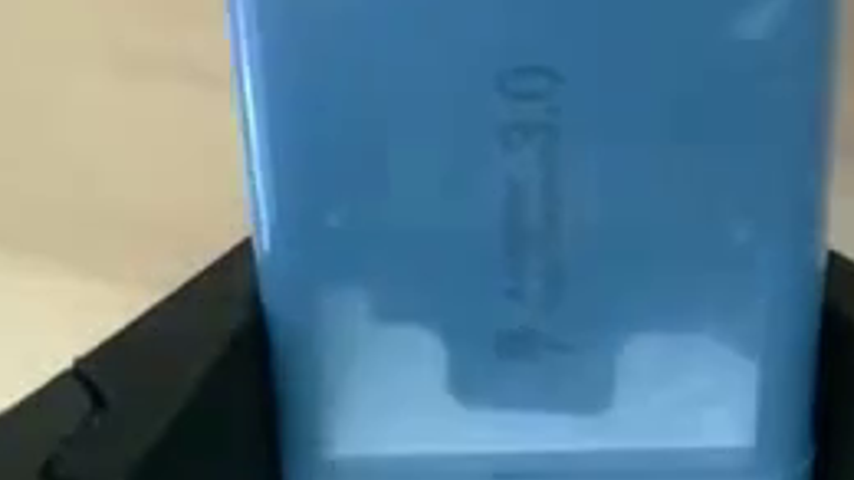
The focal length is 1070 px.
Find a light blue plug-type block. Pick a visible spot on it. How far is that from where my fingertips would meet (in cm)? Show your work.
Where the fingertips would meet: at (539, 278), depth ≈ 10.9 cm
Light blue plug-type block: at (540, 37), depth ≈ 7.7 cm
Ahead = object depth − fingertip depth = 7.7 − 10.9 = -3.2 cm
Right of the fingertips ≈ -0.3 cm
Down from the fingertips ≈ -2.3 cm
Straight-line distance = √(ahead² + right² + down²) = √((-3.2)² + (-0.3)² + (-2.3)²) = 4.0 cm
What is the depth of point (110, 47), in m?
0.214
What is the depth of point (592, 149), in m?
0.079
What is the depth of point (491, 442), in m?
0.085
